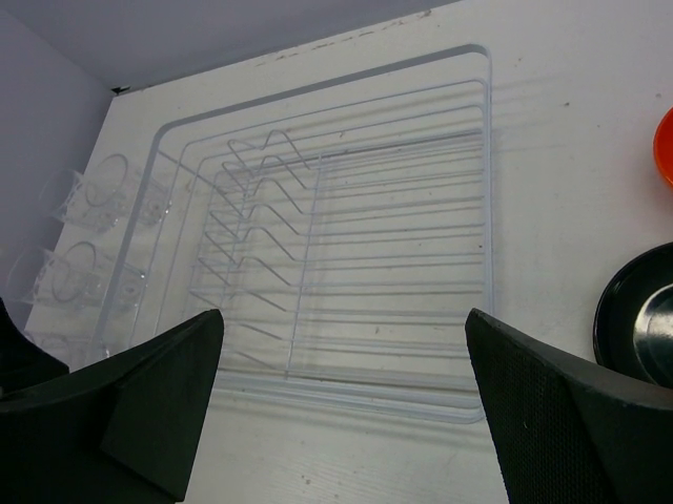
nearest to cam (the point at (466, 360)|the point at (265, 239)): The point at (466, 360)
depth at the dish rack at (488, 263): 39 centimeters
distance camera to the point at (506, 167): 42 centimeters
the point at (299, 477) distance from viewpoint: 40 centimeters
the point at (237, 447) range from camera: 44 centimeters
point-to-point distance the point at (299, 477)–the dish rack at (488, 263): 27 centimeters
